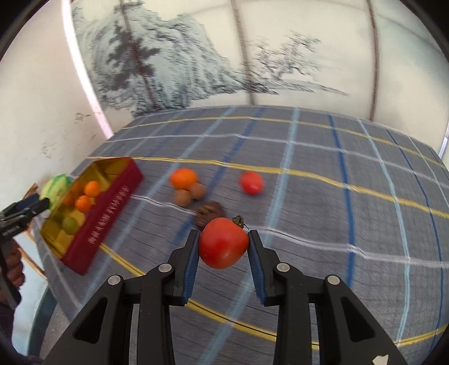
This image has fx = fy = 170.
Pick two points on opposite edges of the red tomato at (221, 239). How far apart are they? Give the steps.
Real span ~ 3.4 cm
Edges: (215, 218), (230, 266)
Span in the image = sqrt((230 - 215)**2 + (266 - 218)**2) = 50 px
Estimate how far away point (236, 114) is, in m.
0.479
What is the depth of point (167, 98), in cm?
72.4
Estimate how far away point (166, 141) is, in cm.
43.3
